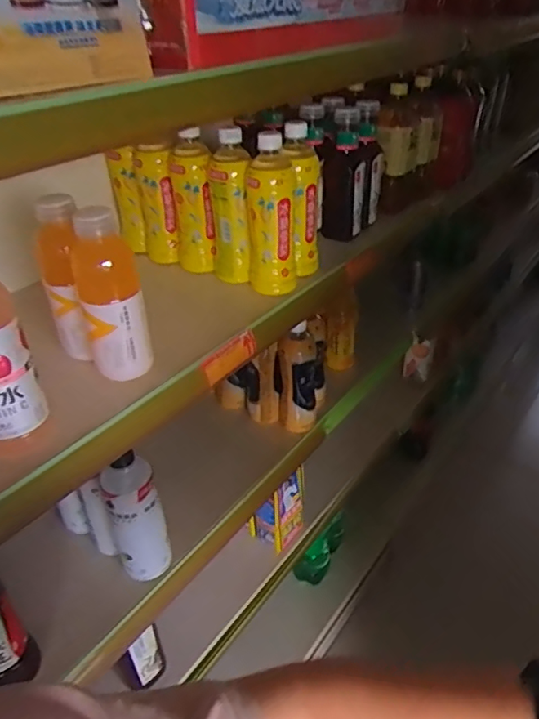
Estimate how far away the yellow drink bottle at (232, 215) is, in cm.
74.9
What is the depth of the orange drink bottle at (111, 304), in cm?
56.6
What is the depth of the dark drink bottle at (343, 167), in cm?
88.1
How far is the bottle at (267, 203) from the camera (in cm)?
72.8
